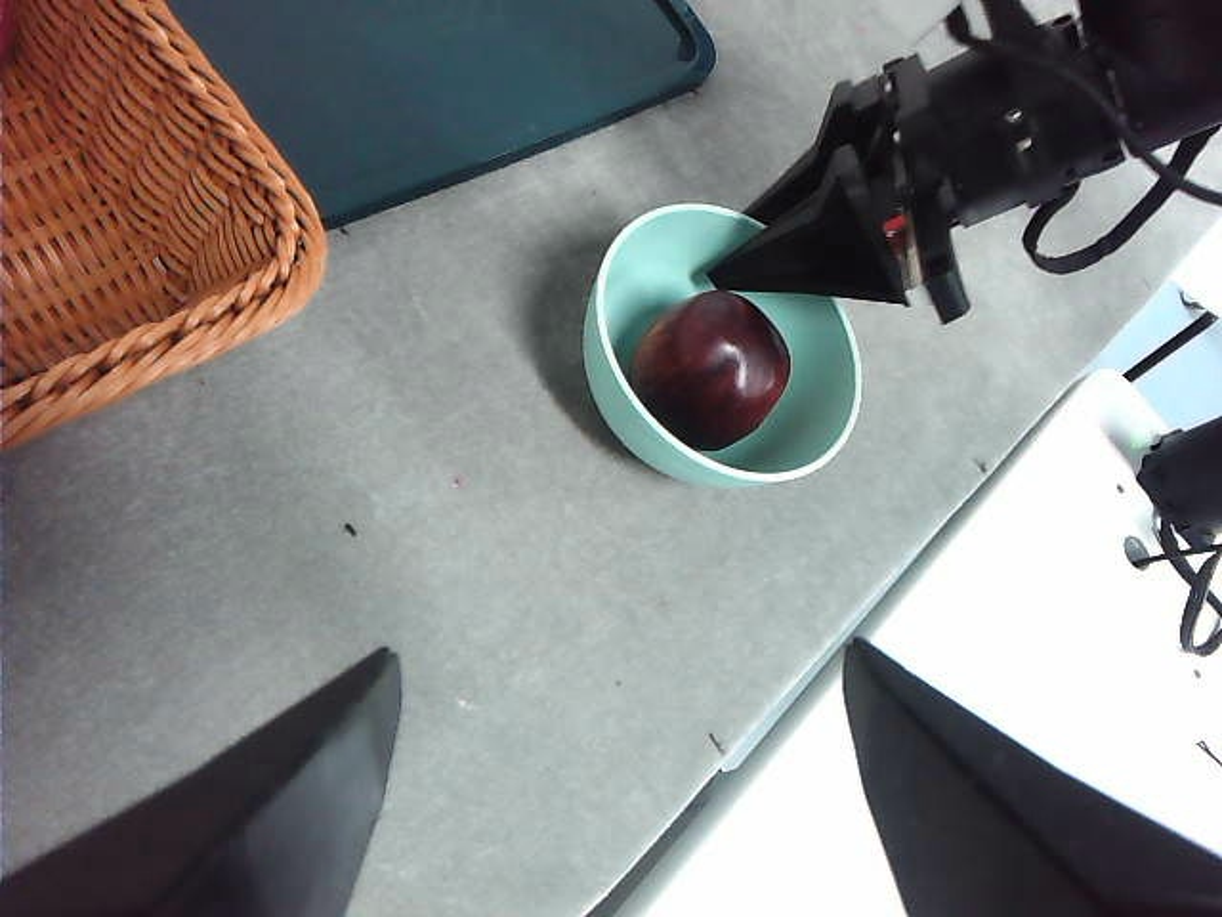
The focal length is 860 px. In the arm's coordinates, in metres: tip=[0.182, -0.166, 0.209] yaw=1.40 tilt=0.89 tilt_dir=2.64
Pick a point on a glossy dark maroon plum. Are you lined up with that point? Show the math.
Glossy dark maroon plum: at (711, 363)
Spot straight below the gripper: (408, 799)
Error right in the image ≈ 0.091 m
Error up in the image ≈ 0.156 m
Image right, in the arm's axes = (cos(yaw), sin(yaw)) = (cos(1.40), sin(1.40)) = (0.170, 0.985)
Image up, in the arm's axes = (-sin(yaw), cos(yaw)) = (-0.985, 0.170)
Move = error right * image right + error up * image up = 0.091 * (0.170, 0.985) + 0.156 * (-0.985, 0.170) = (-0.138, 0.116) m
Target = tip + move = (0.182, -0.166) + (-0.138, 0.116) = (0.044, -0.050) m
Distance to move = sqrt((-0.138)^2 + 0.116^2) = 0.180 m
Lined up (within 0.02 m)? 0.180 >= 0.02, so no
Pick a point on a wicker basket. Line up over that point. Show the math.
Wicker basket: at (163, 239)
Spot straight below the gripper: (408, 799)
Error right in the image ≈ -0.106 m
Error up in the image ≈ 0.171 m
Image right, in the arm's axes = (cos(yaw), sin(yaw)) = (cos(1.40), sin(1.40)) = (0.170, 0.985)
Image up, in the arm's axes = (-sin(yaw), cos(yaw)) = (-0.985, 0.170)
Move = error right * image right + error up * image up = -0.106 * (0.170, 0.985) + 0.171 * (-0.985, 0.170) = (-0.186, -0.075) m
Target = tip + move = (0.182, -0.166) + (-0.186, -0.075) = (-0.004, -0.241) m
Distance to move = sqrt((-0.186)^2 + (-0.075)^2) = 0.201 m
Lined up before the move (within 0.02 m)? 0.201 >= 0.02, so no
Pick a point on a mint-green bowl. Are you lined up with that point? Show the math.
Mint-green bowl: at (655, 262)
Spot straight below the gripper: (408, 799)
Error right in the image ≈ 0.076 m
Error up in the image ≈ 0.215 m
Image right, in the arm's axes = (cos(yaw), sin(yaw)) = (cos(1.40), sin(1.40)) = (0.170, 0.985)
Image up, in the arm's axes = (-sin(yaw), cos(yaw)) = (-0.985, 0.170)
Move = error right * image right + error up * image up = 0.076 * (0.170, 0.985) + 0.215 * (-0.985, 0.170) = (-0.199, 0.111) m
Target = tip + move = (0.182, -0.166) + (-0.199, 0.111) = (-0.017, -0.055) m
Distance to move = sqrt((-0.199)^2 + 0.111^2) = 0.228 m
Lined up (within 0.02 m)? 0.228 >= 0.02, so no
